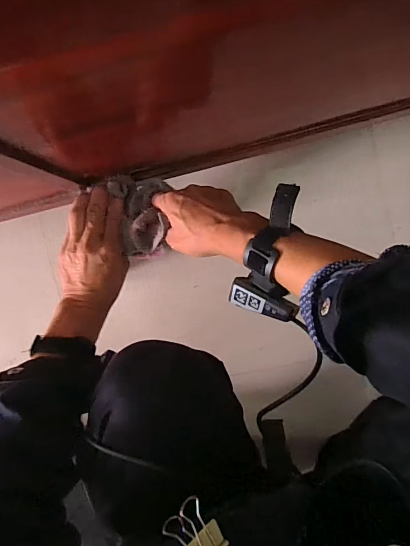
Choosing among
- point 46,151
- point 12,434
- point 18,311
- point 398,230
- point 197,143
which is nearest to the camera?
point 12,434

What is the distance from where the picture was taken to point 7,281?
0.911 m

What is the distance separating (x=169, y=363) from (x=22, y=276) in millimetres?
662

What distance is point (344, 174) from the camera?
2.034 ft

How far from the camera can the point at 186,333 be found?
67.4cm

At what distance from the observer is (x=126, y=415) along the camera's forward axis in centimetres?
36.5

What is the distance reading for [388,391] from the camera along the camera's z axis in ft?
0.883

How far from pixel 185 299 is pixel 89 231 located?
0.262 m

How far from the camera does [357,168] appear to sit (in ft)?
2.017

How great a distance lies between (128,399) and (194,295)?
0.327 meters

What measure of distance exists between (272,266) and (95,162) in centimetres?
23.7

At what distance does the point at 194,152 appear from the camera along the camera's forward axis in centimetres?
52.4

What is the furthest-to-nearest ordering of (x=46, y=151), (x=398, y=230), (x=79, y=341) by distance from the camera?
1. (x=398, y=230)
2. (x=79, y=341)
3. (x=46, y=151)

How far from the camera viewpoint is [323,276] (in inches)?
11.76

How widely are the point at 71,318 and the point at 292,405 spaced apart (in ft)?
1.191

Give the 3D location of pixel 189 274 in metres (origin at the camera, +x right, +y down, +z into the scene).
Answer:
(-0.028, 0.004, 0.687)

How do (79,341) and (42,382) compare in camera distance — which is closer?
(42,382)

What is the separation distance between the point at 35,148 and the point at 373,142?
0.492 meters

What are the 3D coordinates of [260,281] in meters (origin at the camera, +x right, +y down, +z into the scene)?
(0.056, 0.009, 0.383)

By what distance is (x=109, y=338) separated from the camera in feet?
2.217

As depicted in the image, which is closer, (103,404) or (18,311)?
(103,404)

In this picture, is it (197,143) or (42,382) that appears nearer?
(42,382)

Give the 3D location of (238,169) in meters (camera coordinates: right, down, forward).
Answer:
(0.055, -0.171, 0.638)
